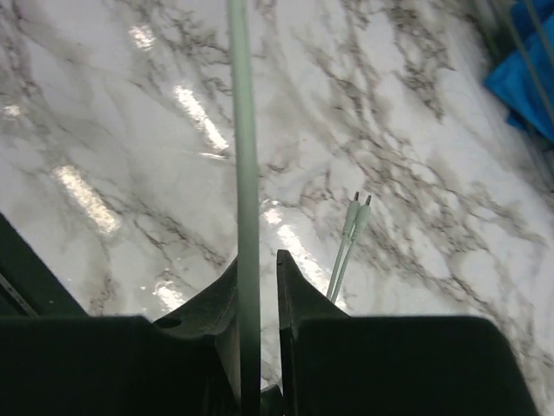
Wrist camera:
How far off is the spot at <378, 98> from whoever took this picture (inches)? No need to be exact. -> around 13 in
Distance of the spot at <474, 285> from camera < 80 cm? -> yes
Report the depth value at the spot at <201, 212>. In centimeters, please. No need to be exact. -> around 30 cm
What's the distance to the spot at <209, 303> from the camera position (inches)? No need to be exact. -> around 3 in
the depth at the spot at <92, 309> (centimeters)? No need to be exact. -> around 29 cm
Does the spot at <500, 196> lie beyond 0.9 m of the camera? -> no
